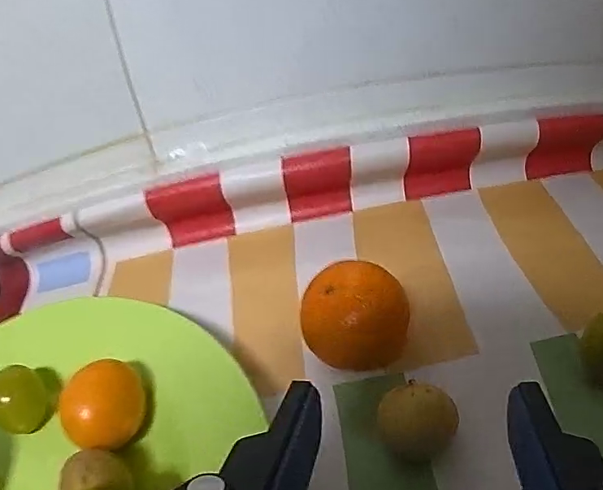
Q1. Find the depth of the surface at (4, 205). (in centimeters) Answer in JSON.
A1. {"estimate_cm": 27.5}

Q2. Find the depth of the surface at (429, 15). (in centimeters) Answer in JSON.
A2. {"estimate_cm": 22.8}

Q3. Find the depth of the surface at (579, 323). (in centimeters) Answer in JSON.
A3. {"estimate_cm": 17.7}

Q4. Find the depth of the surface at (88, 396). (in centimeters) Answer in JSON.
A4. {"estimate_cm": 16.4}

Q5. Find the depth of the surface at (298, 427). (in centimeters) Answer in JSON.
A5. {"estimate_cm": 9.9}

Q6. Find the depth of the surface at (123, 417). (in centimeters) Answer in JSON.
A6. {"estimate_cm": 16.6}

